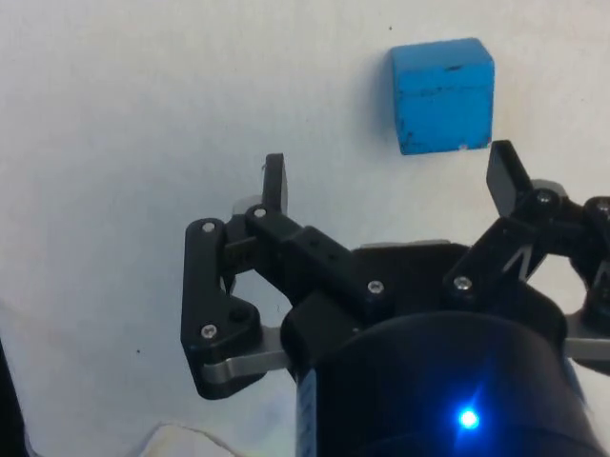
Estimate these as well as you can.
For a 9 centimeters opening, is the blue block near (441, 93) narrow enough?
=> Yes
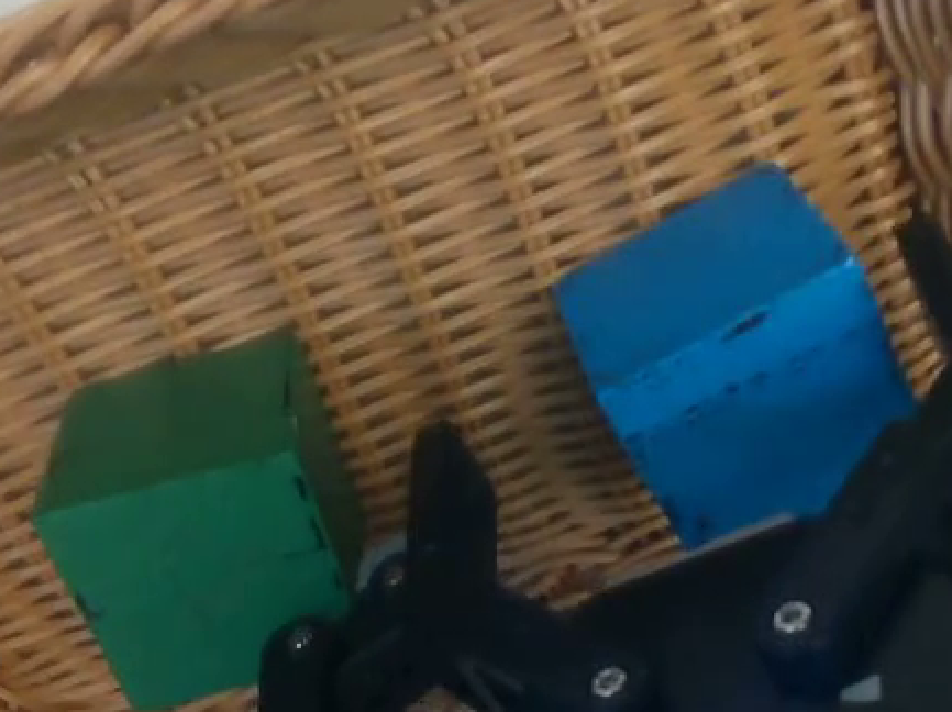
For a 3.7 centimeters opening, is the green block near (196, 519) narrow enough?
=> No
